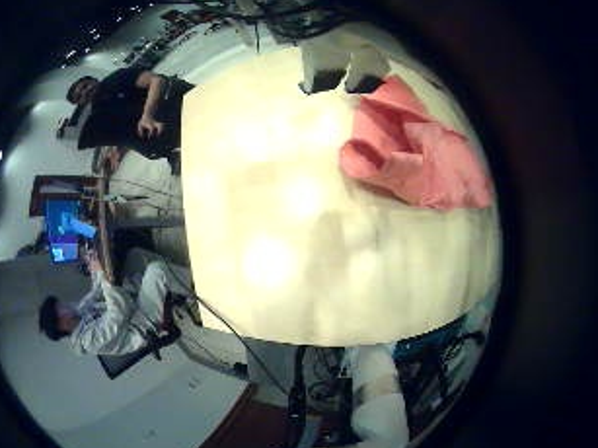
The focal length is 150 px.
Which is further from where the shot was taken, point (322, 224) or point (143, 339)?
point (143, 339)

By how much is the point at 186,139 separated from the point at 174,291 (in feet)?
2.96

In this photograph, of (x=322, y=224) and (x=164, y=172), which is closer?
(x=322, y=224)

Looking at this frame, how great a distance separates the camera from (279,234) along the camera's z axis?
26.3cm

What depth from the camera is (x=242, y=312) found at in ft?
0.86

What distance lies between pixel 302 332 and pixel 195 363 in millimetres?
1951

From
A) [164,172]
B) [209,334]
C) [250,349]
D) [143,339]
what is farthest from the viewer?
[164,172]

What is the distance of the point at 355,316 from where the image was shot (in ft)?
0.80

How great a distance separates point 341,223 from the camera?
10.02 inches

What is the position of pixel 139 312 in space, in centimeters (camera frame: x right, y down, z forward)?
(-89.9, 51.7, 39.4)

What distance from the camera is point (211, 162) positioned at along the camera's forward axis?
0.29 meters

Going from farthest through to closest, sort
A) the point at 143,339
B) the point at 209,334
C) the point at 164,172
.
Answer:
the point at 164,172 → the point at 209,334 → the point at 143,339

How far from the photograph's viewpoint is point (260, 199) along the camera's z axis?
0.27 m

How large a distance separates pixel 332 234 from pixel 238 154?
0.786 ft

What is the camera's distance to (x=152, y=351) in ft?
1.16

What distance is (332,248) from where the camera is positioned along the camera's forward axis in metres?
0.25

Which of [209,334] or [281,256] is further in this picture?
[209,334]

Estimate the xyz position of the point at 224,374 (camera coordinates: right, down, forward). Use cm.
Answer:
(-63.2, 164.6, 91.0)

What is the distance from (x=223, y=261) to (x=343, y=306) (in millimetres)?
257

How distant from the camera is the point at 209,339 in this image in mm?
1029

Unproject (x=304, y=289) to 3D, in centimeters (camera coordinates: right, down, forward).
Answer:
(1.6, 11.6, 25.5)

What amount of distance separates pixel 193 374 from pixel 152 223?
5.615 ft

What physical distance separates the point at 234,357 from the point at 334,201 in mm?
1685
